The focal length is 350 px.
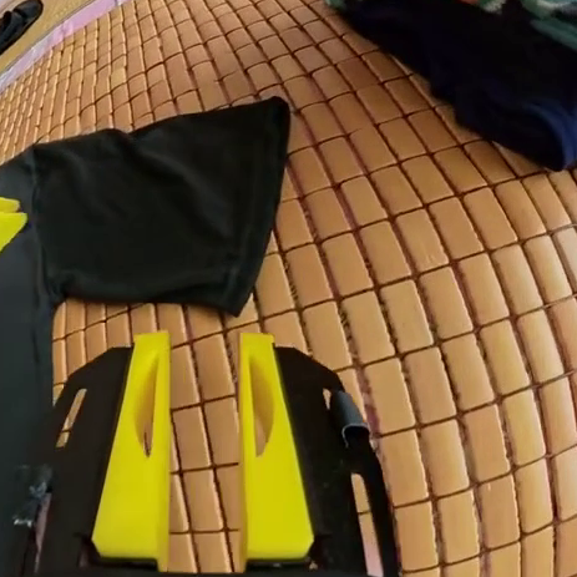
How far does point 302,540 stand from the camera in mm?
56

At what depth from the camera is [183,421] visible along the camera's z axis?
0.242 m

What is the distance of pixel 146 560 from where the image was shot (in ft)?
0.153

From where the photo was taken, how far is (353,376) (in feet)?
0.739

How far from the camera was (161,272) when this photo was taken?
28.3 centimetres

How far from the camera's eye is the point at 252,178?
0.952 ft

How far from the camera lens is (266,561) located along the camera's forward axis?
52 mm

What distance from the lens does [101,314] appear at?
0.293 meters
